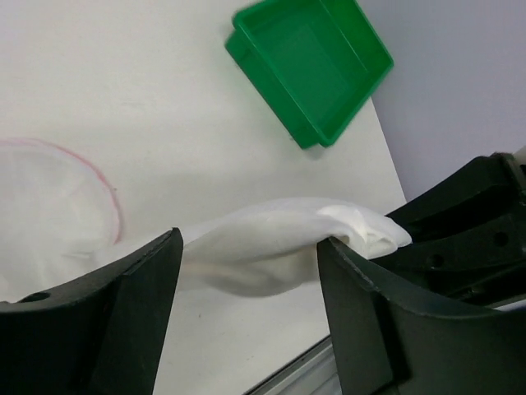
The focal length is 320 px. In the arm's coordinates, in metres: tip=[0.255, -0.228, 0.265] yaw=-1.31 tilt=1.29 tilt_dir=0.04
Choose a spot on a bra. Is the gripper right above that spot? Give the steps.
Bra: pixel (271, 239)
Where the gripper would land: (249, 237)
Gap right in the image ~ 0.006 m
Gap up in the image ~ -0.002 m
Image right, in the arm's axes = (cos(yaw), sin(yaw)) = (cos(-1.31), sin(-1.31)) = (0.258, -0.966)
Image up, in the arm's axes = (-sin(yaw), cos(yaw)) = (0.966, 0.258)
Move = gap right * image right + gap up * image up = 0.006 * (0.258, -0.966) + (-0.002) * (0.966, 0.258) = (0.000, -0.006) m
Goal = tip + move = (0.255, -0.228) + (0.000, -0.006) = (0.255, -0.234) m
Distance to move = sqrt(0.000**2 + (-0.006)**2) = 0.006 m
Lined up (within 0.02 m)? 0.006 < 0.02, so yes
